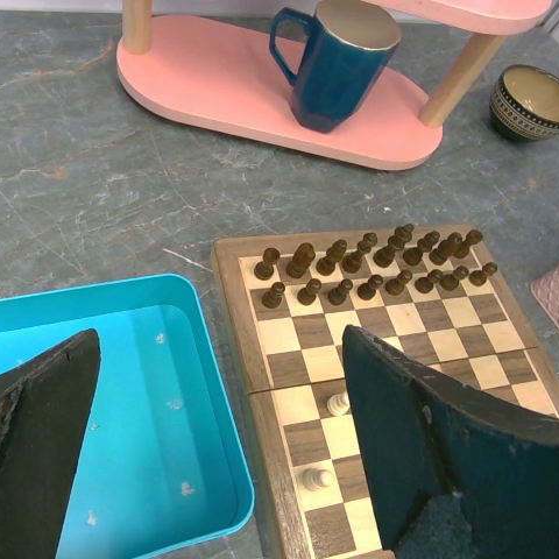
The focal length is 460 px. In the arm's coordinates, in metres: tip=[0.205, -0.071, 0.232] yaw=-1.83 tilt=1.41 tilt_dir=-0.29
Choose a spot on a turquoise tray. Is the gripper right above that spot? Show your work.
Turquoise tray: at (163, 483)
Going straight down, the gripper lands at: (171, 457)
Error right in the image ≈ -0.005 m
Error up in the image ≈ -0.018 m
Image right, in the arm's axes = (cos(yaw), sin(yaw)) = (cos(-1.83), sin(-1.83)) = (-0.256, -0.967)
Image up, in the arm's axes = (-sin(yaw), cos(yaw)) = (0.967, -0.256)
Move = error right * image right + error up * image up = -0.005 * (-0.256, -0.967) + (-0.018) * (0.967, -0.256) = (-0.016, 0.009) m
Goal = tip + move = (0.205, -0.071) + (-0.016, 0.009) = (0.189, -0.062) m
Distance to move = sqrt((-0.016)^2 + 0.009^2) = 0.018 m
Lined up (within 0.02 m)? 0.018 < 0.02, so yes
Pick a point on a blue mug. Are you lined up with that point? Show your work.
Blue mug: at (352, 34)
Going straight down, the gripper lands at: (171, 457)
Error right in the image ≈ 0.132 m
Error up in the image ≈ 0.340 m
Image right, in the arm's axes = (cos(yaw), sin(yaw)) = (cos(-1.83), sin(-1.83)) = (-0.256, -0.967)
Image up, in the arm's axes = (-sin(yaw), cos(yaw)) = (0.967, -0.256)
Move = error right * image right + error up * image up = 0.132 * (-0.256, -0.967) + 0.340 * (0.967, -0.256) = (0.295, -0.215) m
Goal = tip + move = (0.205, -0.071) + (0.295, -0.215) = (0.500, -0.286) m
Distance to move = sqrt(0.295^2 + (-0.215)^2) = 0.365 m
Lined up (within 0.02 m)? 0.365 >= 0.02, so no
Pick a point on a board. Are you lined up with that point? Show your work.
Board: at (471, 332)
Going straight down, the gripper lands at: (171, 457)
Error right in the image ≈ 0.265 m
Error up in the image ≈ 0.110 m
Image right, in the arm's axes = (cos(yaw), sin(yaw)) = (cos(-1.83), sin(-1.83)) = (-0.256, -0.967)
Image up, in the arm's axes = (-sin(yaw), cos(yaw)) = (0.967, -0.256)
Move = error right * image right + error up * image up = 0.265 * (-0.256, -0.967) + 0.110 * (0.967, -0.256) = (0.039, -0.284) m
Goal = tip + move = (0.205, -0.071) + (0.039, -0.284) = (0.244, -0.355) m
Distance to move = sqrt(0.039^2 + (-0.284)^2) = 0.287 m
Lined up (within 0.02 m)? 0.287 >= 0.02, so no
